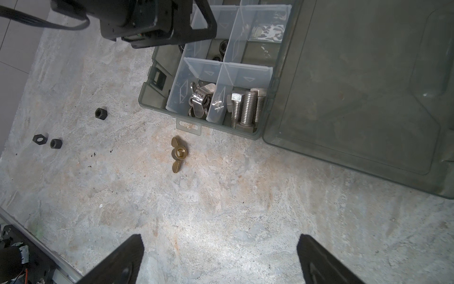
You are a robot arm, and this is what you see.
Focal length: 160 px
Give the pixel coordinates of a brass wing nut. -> (178, 155)
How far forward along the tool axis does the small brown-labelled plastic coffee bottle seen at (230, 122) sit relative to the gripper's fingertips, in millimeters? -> small brown-labelled plastic coffee bottle not found
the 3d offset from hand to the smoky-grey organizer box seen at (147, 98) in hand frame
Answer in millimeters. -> left by 118 mm, up by 41 mm, forward by 214 mm
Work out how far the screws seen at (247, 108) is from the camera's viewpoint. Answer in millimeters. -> 209 mm
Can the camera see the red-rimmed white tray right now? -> no
